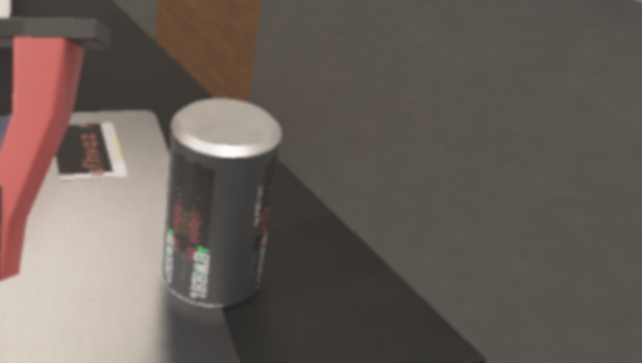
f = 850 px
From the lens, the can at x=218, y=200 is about 498 mm away.
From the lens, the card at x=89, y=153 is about 678 mm away.
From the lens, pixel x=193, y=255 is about 522 mm away.
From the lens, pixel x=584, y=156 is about 2722 mm away.
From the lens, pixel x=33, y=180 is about 243 mm away.
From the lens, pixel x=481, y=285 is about 2105 mm away.
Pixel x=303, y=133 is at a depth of 2599 mm.
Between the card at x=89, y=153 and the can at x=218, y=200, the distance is 224 mm.
